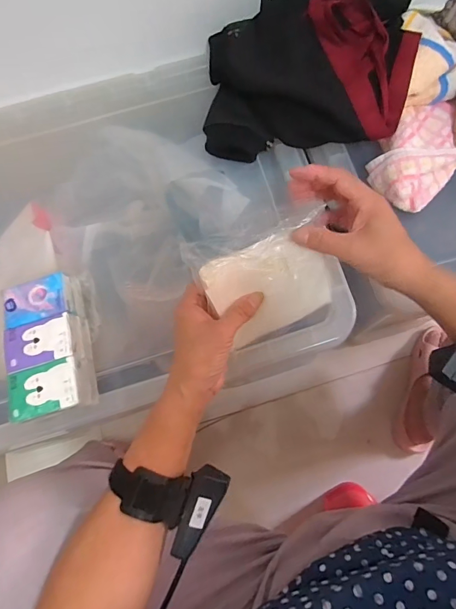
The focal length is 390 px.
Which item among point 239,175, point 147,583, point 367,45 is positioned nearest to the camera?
point 147,583

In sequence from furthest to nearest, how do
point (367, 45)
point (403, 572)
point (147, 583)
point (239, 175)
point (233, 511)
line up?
1. point (233, 511)
2. point (239, 175)
3. point (367, 45)
4. point (147, 583)
5. point (403, 572)

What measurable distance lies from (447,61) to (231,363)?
45.6 cm

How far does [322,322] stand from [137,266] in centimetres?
25.6

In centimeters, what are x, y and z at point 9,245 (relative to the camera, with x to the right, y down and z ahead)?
(-32.7, -9.1, 62.2)

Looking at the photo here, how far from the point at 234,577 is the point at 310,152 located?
1.778 ft

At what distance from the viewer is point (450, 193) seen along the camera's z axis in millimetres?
673

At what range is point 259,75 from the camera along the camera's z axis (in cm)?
51.3

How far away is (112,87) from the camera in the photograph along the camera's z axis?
23.78 inches

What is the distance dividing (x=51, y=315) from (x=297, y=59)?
0.440 metres

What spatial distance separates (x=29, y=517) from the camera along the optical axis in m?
0.368

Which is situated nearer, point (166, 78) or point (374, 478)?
point (166, 78)

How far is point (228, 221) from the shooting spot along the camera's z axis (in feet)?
1.737

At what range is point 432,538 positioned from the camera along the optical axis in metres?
0.397

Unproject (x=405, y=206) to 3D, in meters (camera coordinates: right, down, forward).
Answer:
(0.228, -0.127, 0.475)

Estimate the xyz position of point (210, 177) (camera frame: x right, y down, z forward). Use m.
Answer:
(-0.023, -0.182, 0.551)

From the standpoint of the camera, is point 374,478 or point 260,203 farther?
point 374,478

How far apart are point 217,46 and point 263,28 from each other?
0.293 ft

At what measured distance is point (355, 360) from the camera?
823mm

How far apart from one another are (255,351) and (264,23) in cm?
41.8

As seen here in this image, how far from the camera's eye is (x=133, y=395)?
0.504 m

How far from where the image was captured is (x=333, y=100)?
1.586ft
